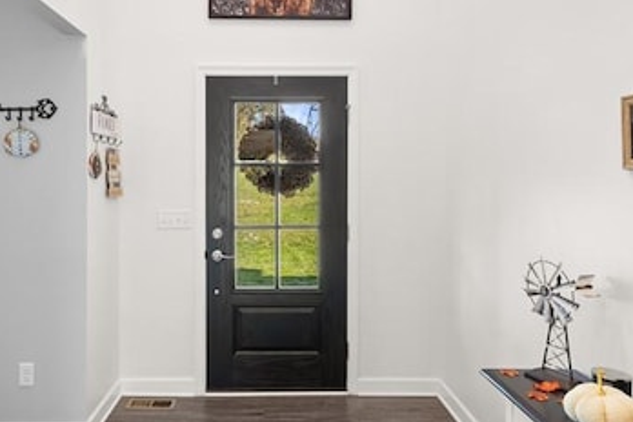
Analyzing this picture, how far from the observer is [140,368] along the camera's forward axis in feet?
13.5

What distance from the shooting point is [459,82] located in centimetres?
385

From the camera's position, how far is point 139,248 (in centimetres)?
408

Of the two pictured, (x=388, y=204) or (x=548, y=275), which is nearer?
(x=548, y=275)

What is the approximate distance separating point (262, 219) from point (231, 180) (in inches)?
12.5

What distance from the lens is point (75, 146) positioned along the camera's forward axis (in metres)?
3.27

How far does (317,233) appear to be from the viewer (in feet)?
13.8

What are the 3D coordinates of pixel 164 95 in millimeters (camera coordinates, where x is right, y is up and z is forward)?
(-972, 738, 4031)

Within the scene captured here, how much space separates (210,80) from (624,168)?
2.68 m

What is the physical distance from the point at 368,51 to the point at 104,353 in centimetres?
246

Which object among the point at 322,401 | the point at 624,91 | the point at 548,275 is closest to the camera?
the point at 624,91

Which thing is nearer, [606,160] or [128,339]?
[606,160]

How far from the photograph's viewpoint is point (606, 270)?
221 cm

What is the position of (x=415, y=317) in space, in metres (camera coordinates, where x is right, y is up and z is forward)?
(0.64, -0.68, 4.24)

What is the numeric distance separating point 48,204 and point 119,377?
4.42 ft

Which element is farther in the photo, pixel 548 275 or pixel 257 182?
pixel 257 182

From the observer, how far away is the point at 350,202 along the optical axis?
415 cm

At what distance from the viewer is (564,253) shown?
250 centimetres

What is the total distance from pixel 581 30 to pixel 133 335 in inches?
123

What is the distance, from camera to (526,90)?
2.84 m

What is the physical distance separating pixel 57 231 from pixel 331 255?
171 centimetres

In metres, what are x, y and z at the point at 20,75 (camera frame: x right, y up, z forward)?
(-1.53, 0.70, 3.22)

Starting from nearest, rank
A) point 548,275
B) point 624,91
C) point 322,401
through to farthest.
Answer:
point 624,91, point 548,275, point 322,401
